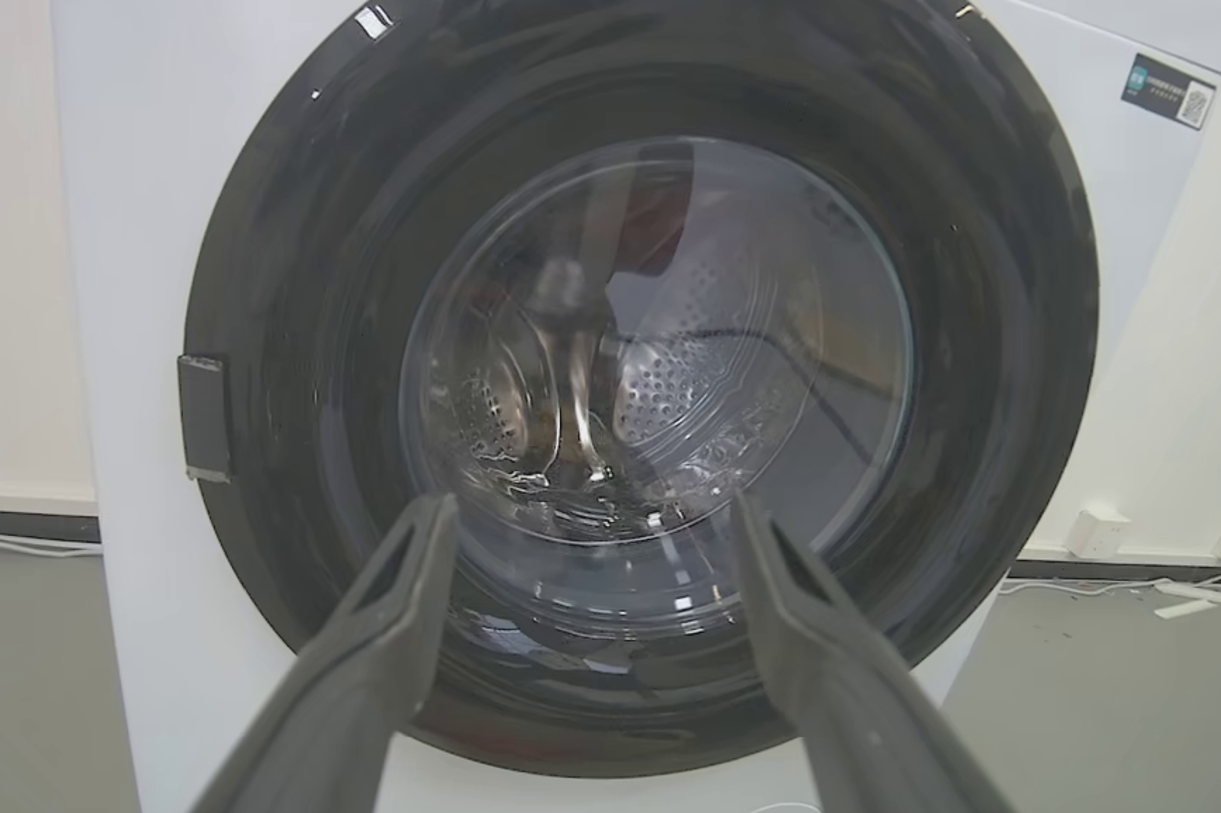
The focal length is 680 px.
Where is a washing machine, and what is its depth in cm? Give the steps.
Position in the image: (601, 227)
Opposite edges: (90, 419), (1079, 419)
Apparent size = 1079 - 90 = 989 px
True size: about 52.9 cm
Distance from the camera = focal length * true size / apparent size = 680 * 52.9 / 989 = 36.4 cm
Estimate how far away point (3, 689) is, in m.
0.681
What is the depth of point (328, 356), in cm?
32.4
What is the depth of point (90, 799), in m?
0.591
